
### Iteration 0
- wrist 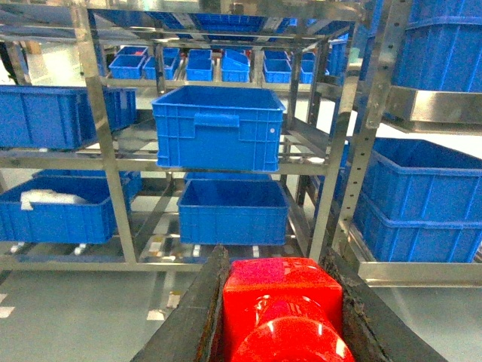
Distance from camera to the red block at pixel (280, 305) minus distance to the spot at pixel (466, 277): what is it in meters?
approx. -0.953 m

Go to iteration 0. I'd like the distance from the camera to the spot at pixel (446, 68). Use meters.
approx. 0.670 m


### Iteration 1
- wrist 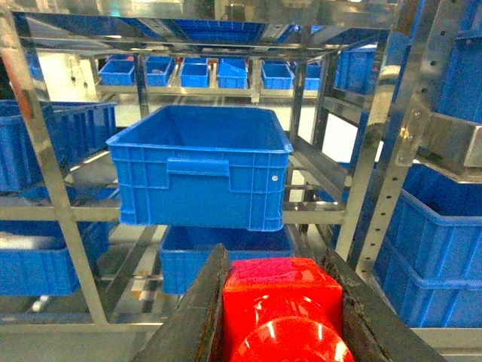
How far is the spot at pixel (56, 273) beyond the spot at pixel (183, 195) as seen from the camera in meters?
approx. 0.381 m

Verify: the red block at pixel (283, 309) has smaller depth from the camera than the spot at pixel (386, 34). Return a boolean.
true

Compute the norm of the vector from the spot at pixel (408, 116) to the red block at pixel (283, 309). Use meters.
approx. 0.657 m

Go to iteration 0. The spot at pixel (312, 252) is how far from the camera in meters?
approx. 1.054 m

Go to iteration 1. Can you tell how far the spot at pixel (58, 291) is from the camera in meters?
approx. 0.959 m

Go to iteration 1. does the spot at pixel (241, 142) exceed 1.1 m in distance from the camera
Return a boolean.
false

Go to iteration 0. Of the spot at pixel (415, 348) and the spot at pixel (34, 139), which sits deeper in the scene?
the spot at pixel (34, 139)

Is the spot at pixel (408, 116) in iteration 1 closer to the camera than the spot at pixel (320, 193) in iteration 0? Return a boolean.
true

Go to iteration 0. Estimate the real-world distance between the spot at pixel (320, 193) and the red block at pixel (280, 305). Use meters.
approx. 0.909 m

